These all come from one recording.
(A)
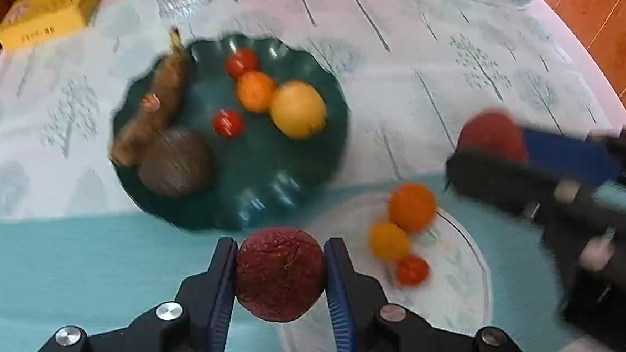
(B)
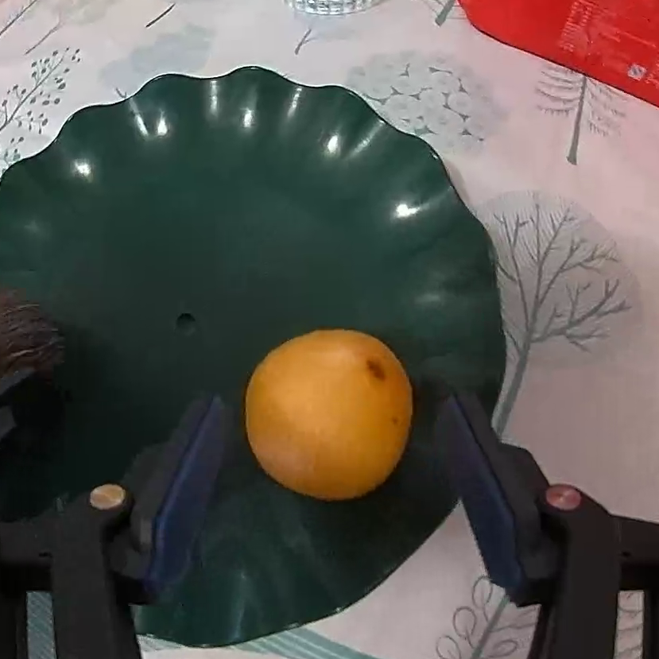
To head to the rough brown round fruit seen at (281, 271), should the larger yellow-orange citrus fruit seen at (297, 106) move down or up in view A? down
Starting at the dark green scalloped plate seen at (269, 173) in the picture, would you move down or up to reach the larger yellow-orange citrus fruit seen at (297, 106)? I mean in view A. up
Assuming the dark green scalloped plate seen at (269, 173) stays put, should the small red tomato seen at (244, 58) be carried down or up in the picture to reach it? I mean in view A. down
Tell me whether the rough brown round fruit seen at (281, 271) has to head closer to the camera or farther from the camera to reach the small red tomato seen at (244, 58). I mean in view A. farther
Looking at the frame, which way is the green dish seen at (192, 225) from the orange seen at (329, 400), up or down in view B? up
